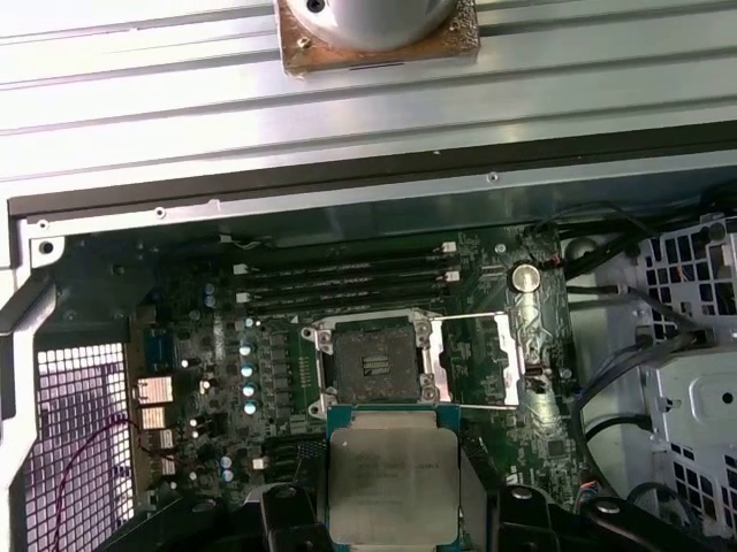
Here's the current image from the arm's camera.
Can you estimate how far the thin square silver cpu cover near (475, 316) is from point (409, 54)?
The distance is about 21.1 centimeters.
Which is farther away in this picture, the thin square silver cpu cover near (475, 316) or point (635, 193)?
the thin square silver cpu cover near (475, 316)
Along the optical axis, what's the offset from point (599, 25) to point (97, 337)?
Roughly -9.5 centimeters.
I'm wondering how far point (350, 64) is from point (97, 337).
26.8 centimeters or so.
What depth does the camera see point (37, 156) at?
Close to 36.1 centimeters.
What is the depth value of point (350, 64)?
Estimated at 36.1 centimeters.
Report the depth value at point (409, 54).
I'd estimate 35.8 centimeters.
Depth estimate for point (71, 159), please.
Its depth is about 36.3 centimeters.
